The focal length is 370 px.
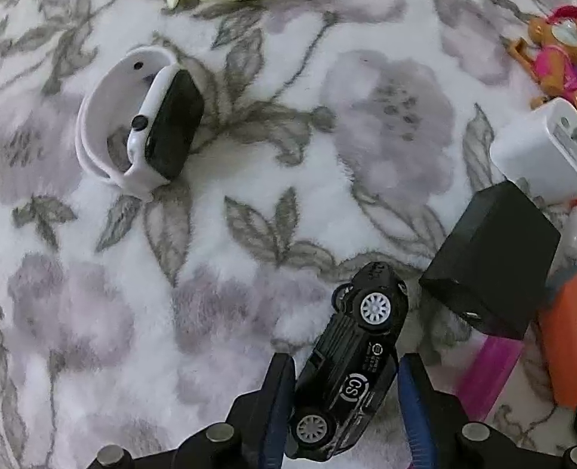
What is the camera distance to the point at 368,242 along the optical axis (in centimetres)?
14.2

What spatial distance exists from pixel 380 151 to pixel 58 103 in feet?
0.490

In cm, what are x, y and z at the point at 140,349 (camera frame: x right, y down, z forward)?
(-6.0, 4.3, 13.1)

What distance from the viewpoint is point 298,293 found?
0.138 m

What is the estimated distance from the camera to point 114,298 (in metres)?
0.132

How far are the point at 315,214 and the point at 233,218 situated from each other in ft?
0.103

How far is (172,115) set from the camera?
4.67 inches

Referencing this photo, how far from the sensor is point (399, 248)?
142 millimetres

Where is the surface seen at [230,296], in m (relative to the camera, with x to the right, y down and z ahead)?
(-0.022, 0.023, 0.136)

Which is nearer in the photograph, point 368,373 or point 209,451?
point 209,451

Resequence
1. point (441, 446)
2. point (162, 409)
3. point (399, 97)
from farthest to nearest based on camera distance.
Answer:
1. point (399, 97)
2. point (162, 409)
3. point (441, 446)

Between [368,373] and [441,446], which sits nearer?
[441,446]

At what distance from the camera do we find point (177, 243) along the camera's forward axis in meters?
0.137

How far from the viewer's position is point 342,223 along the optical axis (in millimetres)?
142

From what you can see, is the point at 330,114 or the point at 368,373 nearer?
the point at 368,373

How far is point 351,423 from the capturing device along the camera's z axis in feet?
0.350

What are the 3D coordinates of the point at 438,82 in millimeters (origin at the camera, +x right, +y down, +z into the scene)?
(68, -74, 152)

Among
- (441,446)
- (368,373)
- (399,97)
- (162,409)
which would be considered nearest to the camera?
(441,446)

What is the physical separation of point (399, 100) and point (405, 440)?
15.0cm

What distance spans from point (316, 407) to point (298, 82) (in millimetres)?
126

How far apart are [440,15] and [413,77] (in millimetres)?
50

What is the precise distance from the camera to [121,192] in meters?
0.138

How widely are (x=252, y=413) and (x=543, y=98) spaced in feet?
0.643
